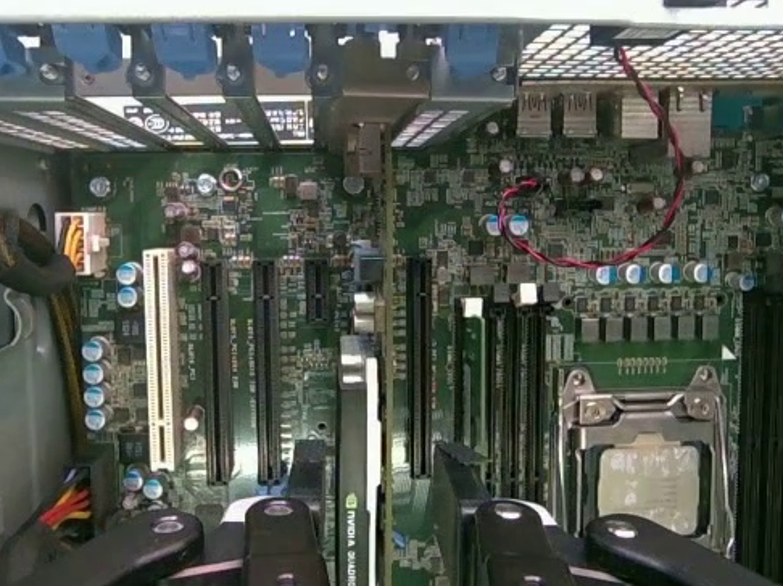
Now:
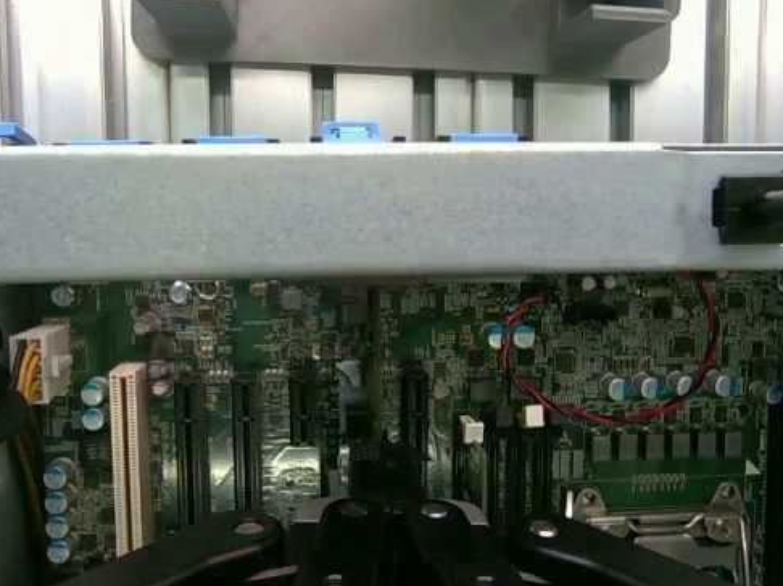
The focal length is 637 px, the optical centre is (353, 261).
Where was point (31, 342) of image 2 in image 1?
[74, 218]
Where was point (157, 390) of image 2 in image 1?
[186, 268]
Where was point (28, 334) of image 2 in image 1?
[71, 213]
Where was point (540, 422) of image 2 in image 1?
[533, 299]
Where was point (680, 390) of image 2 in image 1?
[662, 277]
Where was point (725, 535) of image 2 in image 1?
[703, 412]
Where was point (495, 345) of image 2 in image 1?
[492, 232]
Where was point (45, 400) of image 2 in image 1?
[87, 272]
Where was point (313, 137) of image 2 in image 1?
hidden
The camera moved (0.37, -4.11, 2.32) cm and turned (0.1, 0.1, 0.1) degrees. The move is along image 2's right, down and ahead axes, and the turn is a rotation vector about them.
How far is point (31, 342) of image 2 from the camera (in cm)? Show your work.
Match in image 1: (74, 218)
Lens distortion: small
Without the rotation = (74, 218) rotated by (-0.1, -0.1, -0.1) degrees = (73, 220)
Parallax in y = 220 - 342 = -122 px
Pixels from centre = 220 - 261 = -41 px
Depth = (focal length × move down - pixels from centre × move ahead) / parallax = (637 × (-4.11) - (-41) × 2.32) / (-122) = (-2618.07 - (-95.12)) / (-122) = -2522.95 / (-122) = 20.7 cm
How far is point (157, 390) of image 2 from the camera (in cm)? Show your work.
Match in image 1: (186, 268)
Lens distortion: small
Without the rotation = (186, 268) rotated by (-0.1, -0.1, -0.1) degrees = (185, 269)
Parallax in y = 269 - 390 = -121 px
Pixels from centre = 269 - 261 = 8 px
Depth = (focal length × move down - pixels from centre × move ahead) / parallax = (637 × (-4.11) - 8 × 2.32) / (-121) = (-2618.07 - 18.56) / (-121) = -2636.63 / (-121) = 21.8 cm
